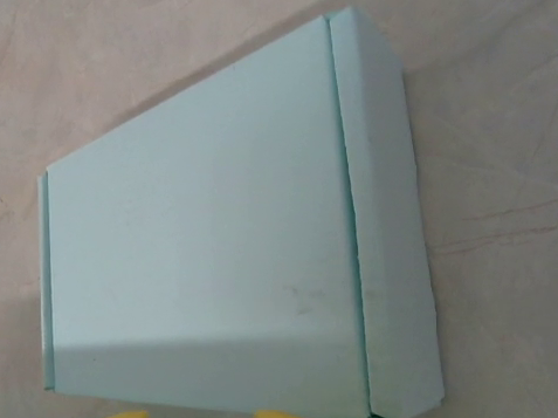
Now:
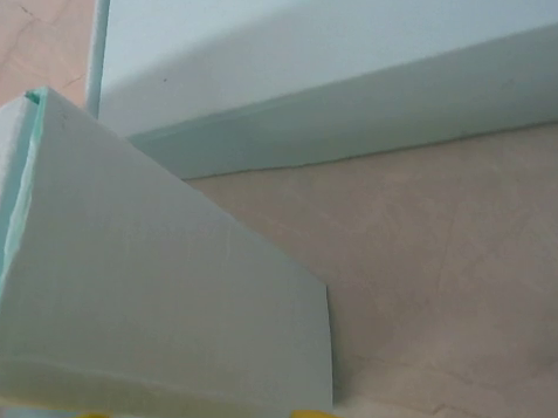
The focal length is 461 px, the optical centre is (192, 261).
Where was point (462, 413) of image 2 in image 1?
out of view
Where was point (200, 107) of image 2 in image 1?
[117, 392]
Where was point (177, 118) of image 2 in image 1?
[104, 394]
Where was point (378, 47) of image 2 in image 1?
[213, 393]
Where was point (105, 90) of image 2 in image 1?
[56, 350]
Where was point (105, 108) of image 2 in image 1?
[58, 365]
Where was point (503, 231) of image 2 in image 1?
out of view
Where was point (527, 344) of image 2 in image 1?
out of view
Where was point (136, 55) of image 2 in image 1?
[73, 330]
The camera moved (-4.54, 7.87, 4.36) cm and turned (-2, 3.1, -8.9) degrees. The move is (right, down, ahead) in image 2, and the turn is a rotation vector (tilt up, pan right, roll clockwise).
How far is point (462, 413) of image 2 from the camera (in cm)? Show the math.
Same point in image 1: out of view, so can't triangulate
Depth ≈ 11.2 cm
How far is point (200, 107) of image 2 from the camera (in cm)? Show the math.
Same point in image 1: (117, 392)
Lens distortion: small
Corrected for the turn = (117, 392) rotated by (2, -3.1, 8.9) degrees = (74, 361)
Parallax in y = 361 − 107 = 254 px
Pixels from centre = 361 − 261 = 100 px
Depth = (focal length × move down − pixels from centre × move ahead) ÷ parallax = (461 × 7.87 − 100 × 4.36) ÷ 254 = (3628.07 − 436) ÷ 254 = 3192.07 ÷ 254 = 12.6 cm
